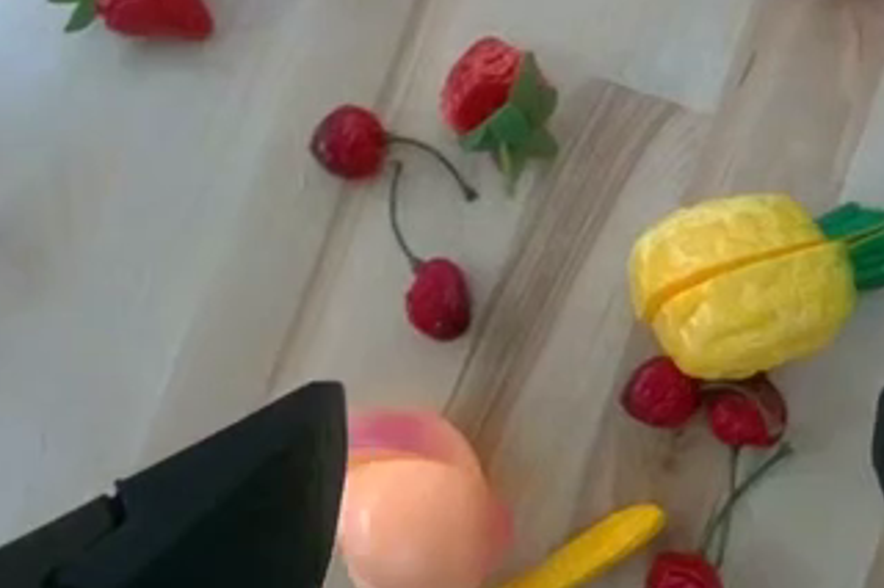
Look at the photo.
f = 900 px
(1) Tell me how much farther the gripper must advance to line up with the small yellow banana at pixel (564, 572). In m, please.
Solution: 0.112 m
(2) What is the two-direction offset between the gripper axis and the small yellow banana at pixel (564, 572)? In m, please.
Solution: 0.001 m to the left, then 0.113 m down
